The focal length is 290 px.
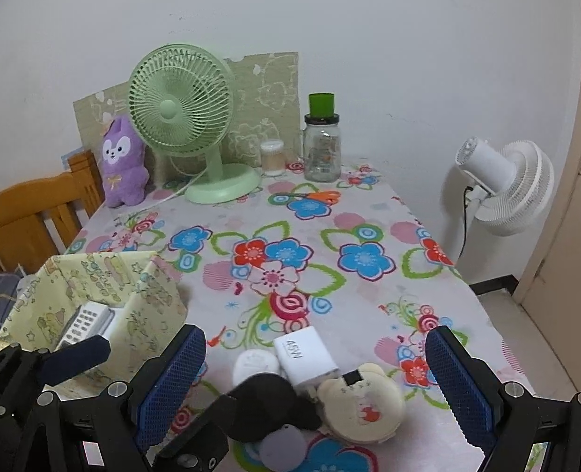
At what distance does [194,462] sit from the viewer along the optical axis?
70 millimetres

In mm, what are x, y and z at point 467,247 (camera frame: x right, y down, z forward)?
(702, 40, 994)

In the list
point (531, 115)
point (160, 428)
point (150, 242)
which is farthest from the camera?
point (531, 115)

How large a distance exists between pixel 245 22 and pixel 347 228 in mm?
515

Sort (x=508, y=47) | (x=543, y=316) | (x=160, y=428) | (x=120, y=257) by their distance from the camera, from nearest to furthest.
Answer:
1. (x=160, y=428)
2. (x=120, y=257)
3. (x=508, y=47)
4. (x=543, y=316)

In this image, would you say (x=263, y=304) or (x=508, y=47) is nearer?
(x=263, y=304)

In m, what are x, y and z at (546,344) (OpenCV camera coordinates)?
(1.171, 0.493, 0.864)

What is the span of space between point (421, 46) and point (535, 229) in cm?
94.9

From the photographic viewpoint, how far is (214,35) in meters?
0.525

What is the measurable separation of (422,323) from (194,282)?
0.978ft

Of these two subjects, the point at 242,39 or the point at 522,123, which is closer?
the point at 242,39

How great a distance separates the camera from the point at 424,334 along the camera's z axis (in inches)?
10.95

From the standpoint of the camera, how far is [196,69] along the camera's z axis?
393 millimetres

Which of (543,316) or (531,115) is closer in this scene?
(531,115)

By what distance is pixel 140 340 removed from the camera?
0.741ft

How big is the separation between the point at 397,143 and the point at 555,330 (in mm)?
1116

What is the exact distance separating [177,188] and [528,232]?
1344 millimetres

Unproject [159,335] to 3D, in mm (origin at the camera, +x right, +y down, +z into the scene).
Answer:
(-136, 100, 261)

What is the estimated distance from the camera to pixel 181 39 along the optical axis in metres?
0.518

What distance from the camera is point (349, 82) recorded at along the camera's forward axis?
61.8 cm

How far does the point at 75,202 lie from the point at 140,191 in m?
0.300

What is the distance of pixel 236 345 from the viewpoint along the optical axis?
0.965 feet

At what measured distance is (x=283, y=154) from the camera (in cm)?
63.5
